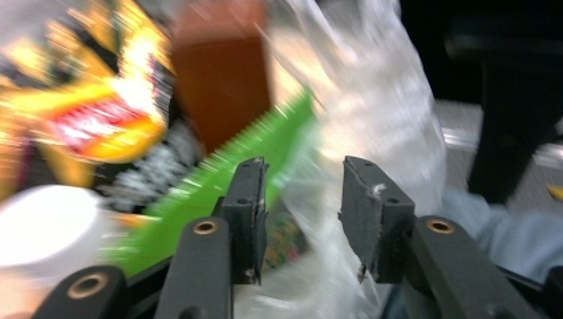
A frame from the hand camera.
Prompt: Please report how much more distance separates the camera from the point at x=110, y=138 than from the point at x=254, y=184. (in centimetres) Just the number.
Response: 7.7

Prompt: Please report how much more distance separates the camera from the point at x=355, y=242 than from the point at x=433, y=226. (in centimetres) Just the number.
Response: 2.3

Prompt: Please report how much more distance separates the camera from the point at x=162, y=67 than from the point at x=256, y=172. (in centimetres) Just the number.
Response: 9.5

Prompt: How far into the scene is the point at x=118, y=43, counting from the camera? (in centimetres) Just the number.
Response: 18.2

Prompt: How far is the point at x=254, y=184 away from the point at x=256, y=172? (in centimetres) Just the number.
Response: 0.8

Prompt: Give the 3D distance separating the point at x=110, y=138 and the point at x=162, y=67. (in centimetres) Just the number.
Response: 5.9

